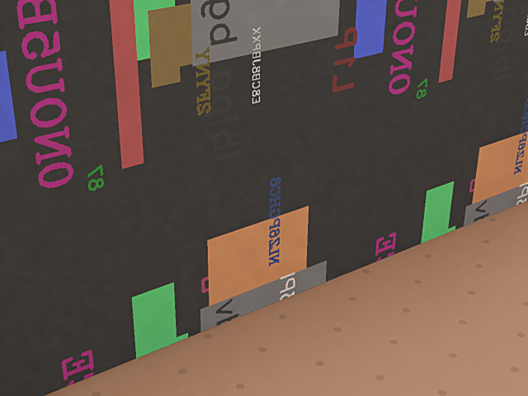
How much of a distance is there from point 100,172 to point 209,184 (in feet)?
0.126

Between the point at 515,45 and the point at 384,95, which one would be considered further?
the point at 515,45

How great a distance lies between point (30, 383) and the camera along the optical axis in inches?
9.99

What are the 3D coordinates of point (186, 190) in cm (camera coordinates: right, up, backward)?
(-2.4, 0.2, -26.0)

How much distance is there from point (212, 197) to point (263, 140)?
0.024 metres

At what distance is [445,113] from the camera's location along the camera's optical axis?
0.318 metres

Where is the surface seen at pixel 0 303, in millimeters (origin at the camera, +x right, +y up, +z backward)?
(-73, -29, -237)

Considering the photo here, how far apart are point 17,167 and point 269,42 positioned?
83 millimetres

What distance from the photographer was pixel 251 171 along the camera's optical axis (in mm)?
273

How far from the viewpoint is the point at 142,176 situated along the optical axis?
249mm

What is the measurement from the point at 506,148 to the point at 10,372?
212mm

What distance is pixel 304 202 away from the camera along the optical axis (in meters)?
0.293

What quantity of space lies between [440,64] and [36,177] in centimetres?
15.2

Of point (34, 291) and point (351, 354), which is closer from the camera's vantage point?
point (34, 291)

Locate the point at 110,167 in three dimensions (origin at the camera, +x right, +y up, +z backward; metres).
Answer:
(-0.043, 0.009, -0.241)

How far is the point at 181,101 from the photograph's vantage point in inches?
9.71

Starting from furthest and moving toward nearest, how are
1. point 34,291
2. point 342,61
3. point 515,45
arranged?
point 515,45 → point 342,61 → point 34,291

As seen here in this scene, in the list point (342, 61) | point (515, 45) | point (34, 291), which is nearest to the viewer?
point (34, 291)

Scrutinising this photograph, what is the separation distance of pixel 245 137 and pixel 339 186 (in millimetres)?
49

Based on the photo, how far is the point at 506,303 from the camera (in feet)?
1.002

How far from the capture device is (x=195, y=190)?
26.3 cm

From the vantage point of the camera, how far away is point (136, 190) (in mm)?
249
